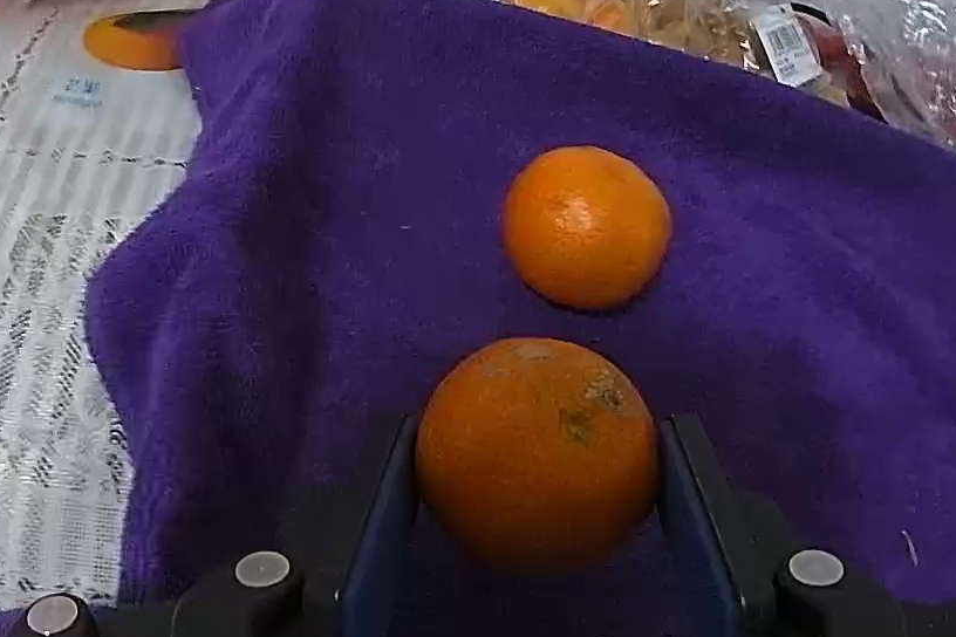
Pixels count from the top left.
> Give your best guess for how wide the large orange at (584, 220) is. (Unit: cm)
roughly 4.2 cm
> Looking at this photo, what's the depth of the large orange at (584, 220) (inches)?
roughly 6.7 in
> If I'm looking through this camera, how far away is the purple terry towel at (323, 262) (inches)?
roughly 6.7 in
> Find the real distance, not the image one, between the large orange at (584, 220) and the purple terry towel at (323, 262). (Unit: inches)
roughly 2.5 in
